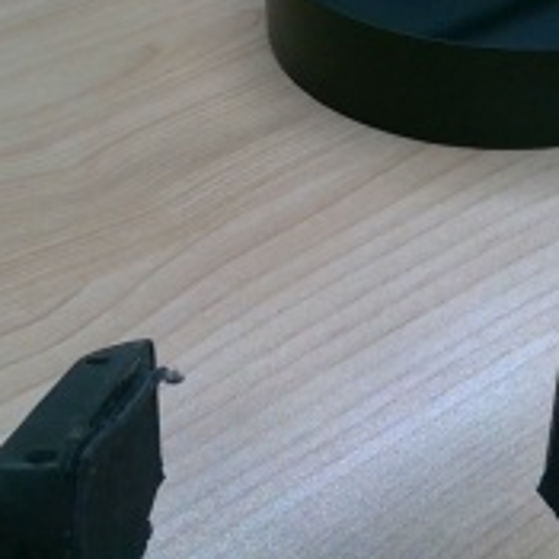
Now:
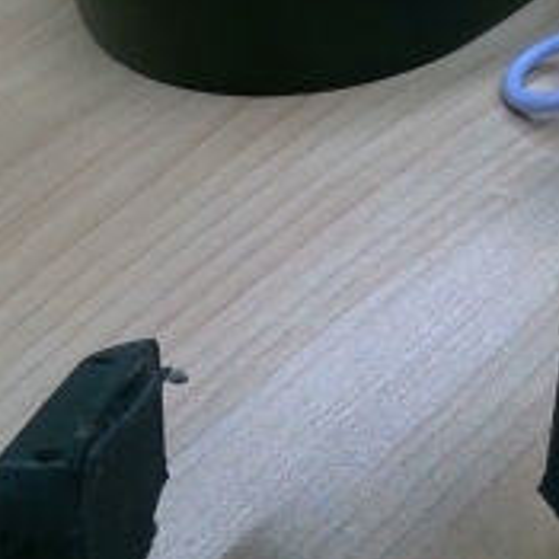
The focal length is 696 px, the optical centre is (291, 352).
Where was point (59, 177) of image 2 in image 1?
[243, 184]
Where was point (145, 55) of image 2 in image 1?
[334, 88]
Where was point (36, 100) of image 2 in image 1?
[225, 111]
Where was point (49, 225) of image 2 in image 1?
[232, 226]
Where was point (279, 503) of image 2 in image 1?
[438, 515]
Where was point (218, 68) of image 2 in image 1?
[404, 112]
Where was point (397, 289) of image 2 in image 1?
[558, 341]
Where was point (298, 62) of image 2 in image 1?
[481, 119]
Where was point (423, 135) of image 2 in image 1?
out of view
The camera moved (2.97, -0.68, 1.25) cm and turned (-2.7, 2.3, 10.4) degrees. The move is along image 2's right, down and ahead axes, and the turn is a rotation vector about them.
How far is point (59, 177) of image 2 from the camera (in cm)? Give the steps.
Match in image 1: (243, 184)
Lens distortion: small
With the camera's turn undone = (243, 184) rotated by (2.7, -2.3, -10.4) degrees = (181, 162)
Disparity in x = 181 − 59 = 122 px
Pixels from centre = 181 − 291 = -110 px
Depth = (focal length × move right − pixels from centre × move ahead) / disparity = (696 × 2.97 − (-110) × 1.25) / 122 = (2067.12 − (-137.5)) / 122 = 2204.62 / 122 = 18.1 cm
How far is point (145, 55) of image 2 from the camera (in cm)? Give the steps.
Match in image 1: (334, 88)
Lens distortion: small
With the camera's turn undone = (334, 88) rotated by (2.7, -2.3, -10.4) degrees = (254, 49)
Disparity in x = 254 − 145 = 109 px
Pixels from centre = 254 − 291 = -37 px
Depth = (focal length × move right − pixels from centre × move ahead) / disparity = (696 × 2.97 − (-37) × 1.25) / 109 = (2067.12 − (-46.25)) / 109 = 2113.37 / 109 = 19.4 cm
